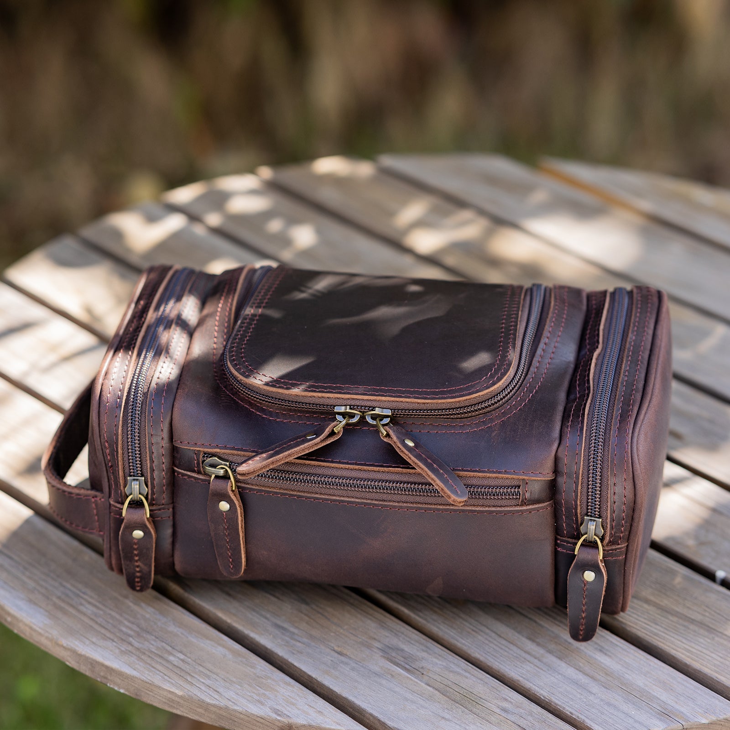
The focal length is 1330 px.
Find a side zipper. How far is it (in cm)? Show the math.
Pixel: (593, 522)
Endpoints: (582, 638), (620, 288)
Apparent size = √((620 − 582)² + (638 − 288)²) = 352 px
Actual size ≈ 15.4 cm
Depth = focal length × actual size / apparent size = 1330 × 15.4 / 352 = 58.2 cm
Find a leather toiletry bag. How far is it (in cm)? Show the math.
Pixel: (377, 436)
Endpoints: (61, 428), (666, 445)
Apparent size = √((666 − 61)² + (445 − 428)²) = 605 px
Actual size ≈ 27.1 cm
Depth = focal length × actual size / apparent size = 1330 × 27.1 / 605 = 59.6 cm
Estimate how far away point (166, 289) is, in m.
0.664
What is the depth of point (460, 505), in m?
0.577
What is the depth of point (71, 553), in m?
0.645
